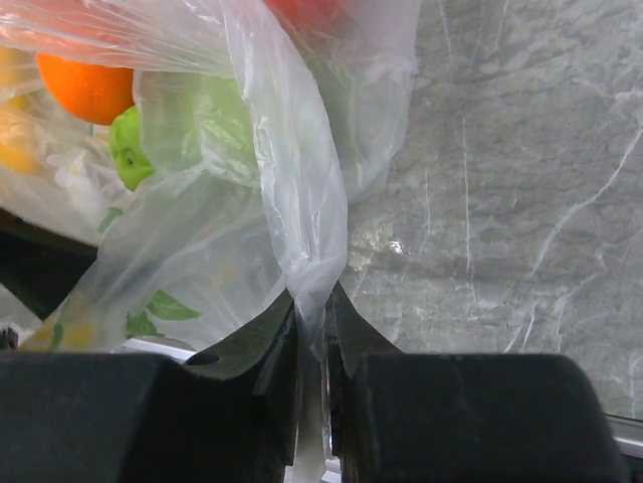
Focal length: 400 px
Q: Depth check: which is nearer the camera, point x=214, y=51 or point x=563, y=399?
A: point x=563, y=399
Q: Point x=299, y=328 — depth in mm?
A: 119mm
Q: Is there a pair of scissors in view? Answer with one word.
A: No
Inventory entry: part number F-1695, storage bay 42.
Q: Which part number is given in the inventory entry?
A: The part number given is F-1695.
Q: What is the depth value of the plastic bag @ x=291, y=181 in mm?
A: 146mm
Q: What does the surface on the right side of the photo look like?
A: Grey, marble-like with pale veins
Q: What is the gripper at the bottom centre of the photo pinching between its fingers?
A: It is pinching a twisted length of translucent plastic bag.
